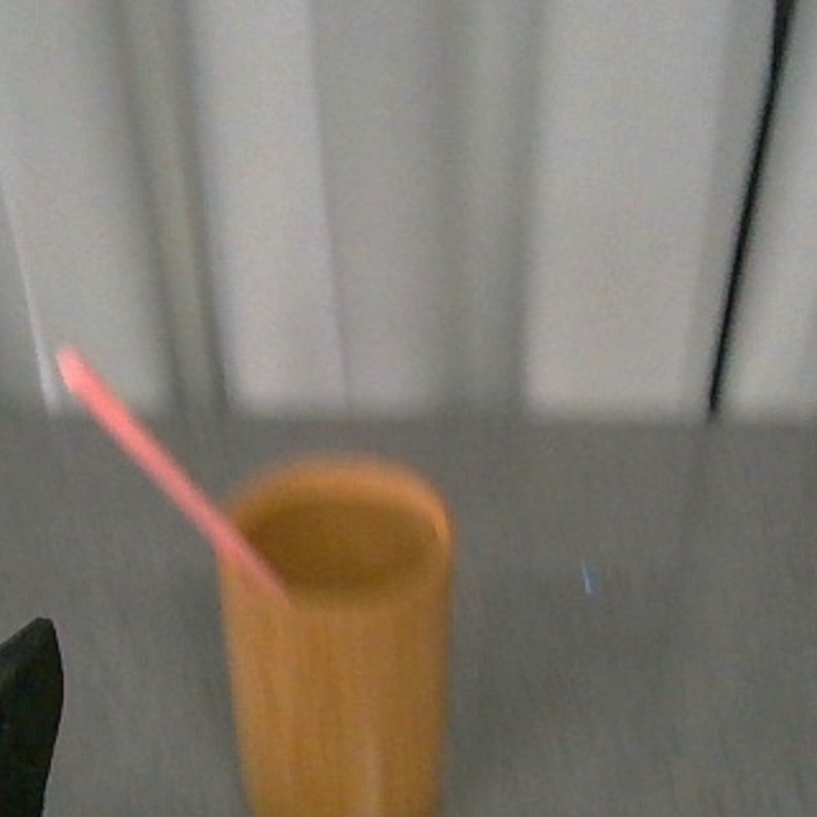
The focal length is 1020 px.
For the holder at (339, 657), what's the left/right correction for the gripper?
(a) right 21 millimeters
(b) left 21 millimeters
b
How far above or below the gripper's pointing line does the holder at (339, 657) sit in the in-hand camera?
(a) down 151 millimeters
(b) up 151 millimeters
a
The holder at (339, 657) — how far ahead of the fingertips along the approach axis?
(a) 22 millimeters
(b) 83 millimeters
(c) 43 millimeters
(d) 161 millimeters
d
